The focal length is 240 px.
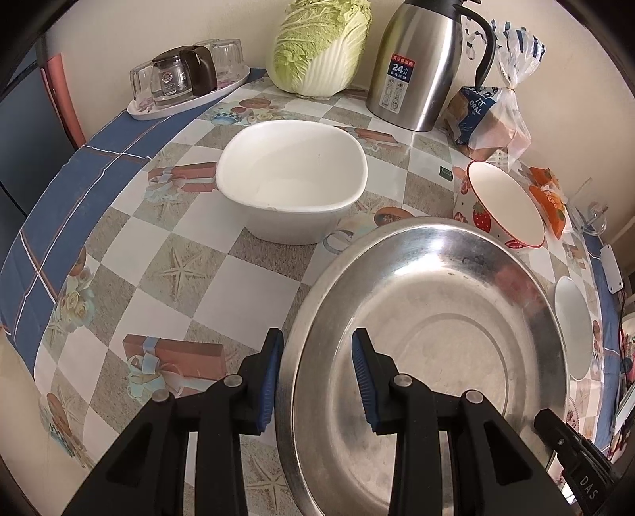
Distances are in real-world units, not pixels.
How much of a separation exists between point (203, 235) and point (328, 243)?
4.39 inches

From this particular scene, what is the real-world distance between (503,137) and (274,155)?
332 mm

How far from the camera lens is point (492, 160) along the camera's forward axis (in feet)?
0.959

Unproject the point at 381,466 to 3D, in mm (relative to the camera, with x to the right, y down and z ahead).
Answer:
(40, 119, 111)

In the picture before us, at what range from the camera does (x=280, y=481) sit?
122 mm

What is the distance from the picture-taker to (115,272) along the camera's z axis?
0.174 metres

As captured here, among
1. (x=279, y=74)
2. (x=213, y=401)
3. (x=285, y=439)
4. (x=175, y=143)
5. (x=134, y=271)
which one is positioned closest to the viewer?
(x=213, y=401)

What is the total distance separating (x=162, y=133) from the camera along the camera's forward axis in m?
0.270

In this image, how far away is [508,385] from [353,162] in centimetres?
22.3

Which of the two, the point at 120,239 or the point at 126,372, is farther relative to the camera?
the point at 120,239

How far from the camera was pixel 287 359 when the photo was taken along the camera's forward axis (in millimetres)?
106

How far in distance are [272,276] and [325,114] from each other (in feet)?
0.901

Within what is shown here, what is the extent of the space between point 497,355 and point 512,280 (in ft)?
0.205

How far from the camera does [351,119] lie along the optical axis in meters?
0.311

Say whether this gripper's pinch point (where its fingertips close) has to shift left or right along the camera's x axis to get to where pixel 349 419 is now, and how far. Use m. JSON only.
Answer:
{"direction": "right", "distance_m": 0.020}

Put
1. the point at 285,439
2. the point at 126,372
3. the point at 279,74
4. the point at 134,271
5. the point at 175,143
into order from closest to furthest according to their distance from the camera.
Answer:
the point at 285,439
the point at 126,372
the point at 134,271
the point at 175,143
the point at 279,74

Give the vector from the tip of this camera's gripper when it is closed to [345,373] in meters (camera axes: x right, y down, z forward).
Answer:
(0.017, 0.025, 0.005)

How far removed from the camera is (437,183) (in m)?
0.263

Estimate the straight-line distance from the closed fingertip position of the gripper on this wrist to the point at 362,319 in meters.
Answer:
0.035

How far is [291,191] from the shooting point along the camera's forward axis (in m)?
0.229

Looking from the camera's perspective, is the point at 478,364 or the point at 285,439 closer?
the point at 285,439

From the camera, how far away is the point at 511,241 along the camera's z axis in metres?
0.162

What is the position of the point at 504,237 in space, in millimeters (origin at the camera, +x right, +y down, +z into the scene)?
(165, -31, 165)

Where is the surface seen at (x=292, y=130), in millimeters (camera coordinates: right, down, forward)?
(-21, -129, 192)

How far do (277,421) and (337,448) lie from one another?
51 millimetres

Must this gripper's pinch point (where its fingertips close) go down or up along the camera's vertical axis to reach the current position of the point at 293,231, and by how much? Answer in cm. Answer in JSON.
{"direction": "up", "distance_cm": 6.5}

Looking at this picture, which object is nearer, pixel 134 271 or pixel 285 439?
pixel 285 439
